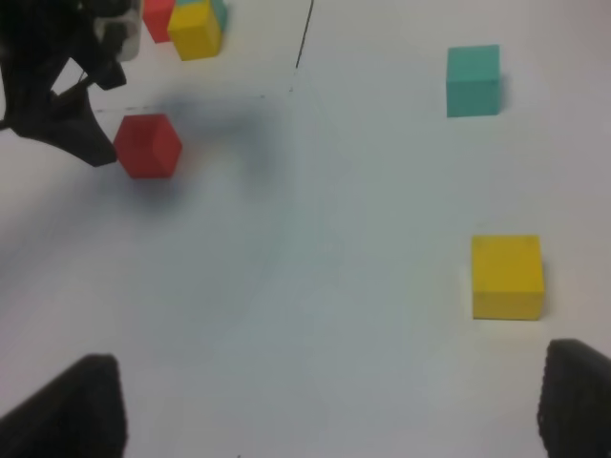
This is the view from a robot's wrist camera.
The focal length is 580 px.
Point to a yellow cube, then give the depth in m. Don't guess: give missing if it isn't shown. (508, 276), 0.336 metres
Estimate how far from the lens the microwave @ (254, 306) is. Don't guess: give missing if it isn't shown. missing
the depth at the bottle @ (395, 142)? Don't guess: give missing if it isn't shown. missing
How far is pixel (63, 367) away from pixel (105, 316)? ~0.042 metres.
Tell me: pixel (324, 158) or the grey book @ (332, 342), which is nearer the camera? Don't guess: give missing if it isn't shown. missing
From the camera's viewpoint, is pixel (235, 214) closer in than pixel (107, 413)? Write 1 for yes and 0 for no. 0
